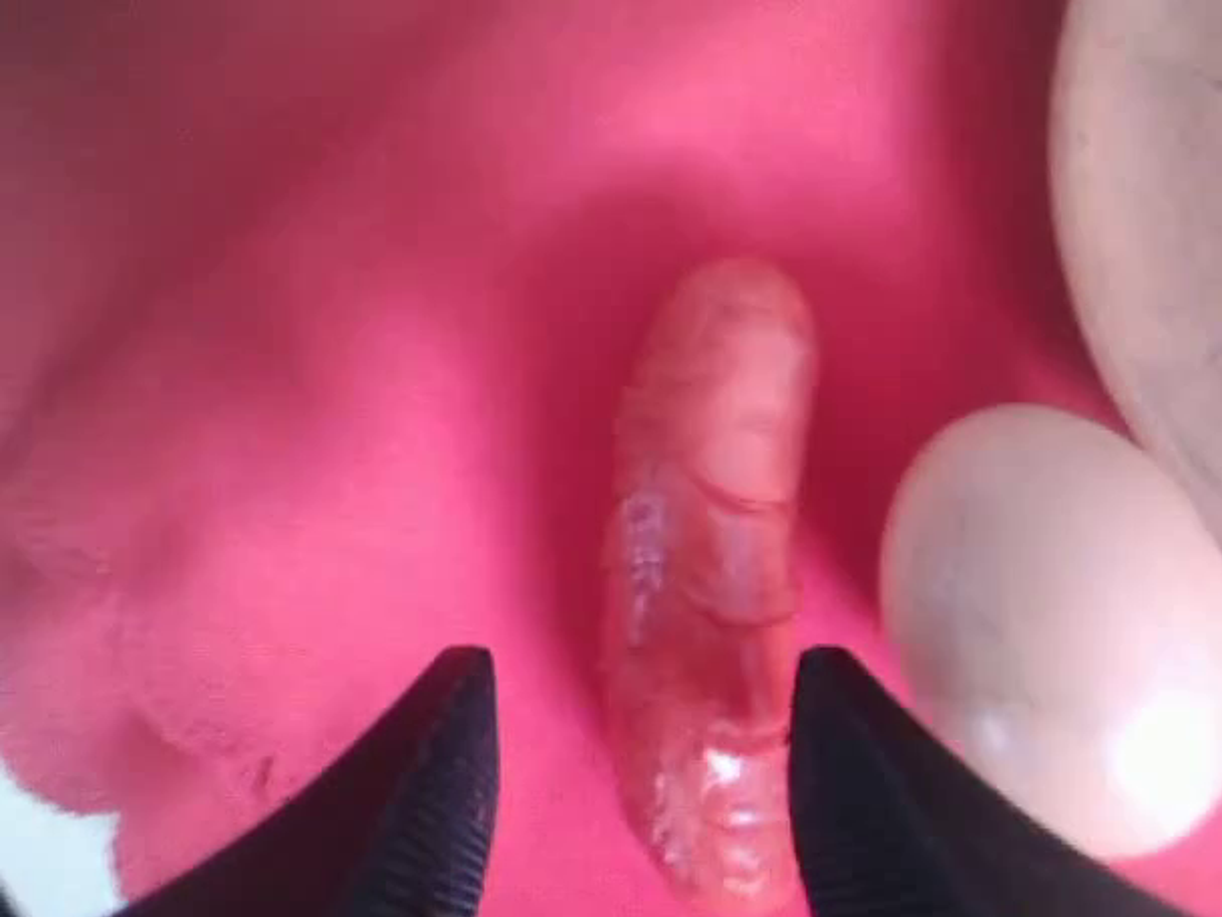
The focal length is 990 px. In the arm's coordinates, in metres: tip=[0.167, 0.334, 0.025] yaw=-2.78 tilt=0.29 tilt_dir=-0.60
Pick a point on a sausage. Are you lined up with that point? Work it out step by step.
Sausage: pixel (706, 503)
Going straight down, the gripper lands at: (669, 672)
Error right in the picture ≈ 0.003 m
Error up in the picture ≈ 0.023 m
Picture right, in the arm's axes = (cos(yaw), sin(yaw)) = (cos(-2.78), sin(-2.78)) = (-0.935, -0.354)
Picture up, in the arm's axes = (-sin(yaw), cos(yaw)) = (0.354, -0.935)
Move = error right × picture right + error up × picture up = 0.003 × (-0.935, -0.354) + 0.023 × (0.354, -0.935) = (0.005, -0.023) m
New position = tip + move = (0.167, 0.334) + (0.005, -0.023) = (0.172, 0.311) m
Length of the move = √(0.005² + (-0.023)²) = 0.024 m
Lined up (within 0.02 m)? 0.024 ≥ 0.02, so no
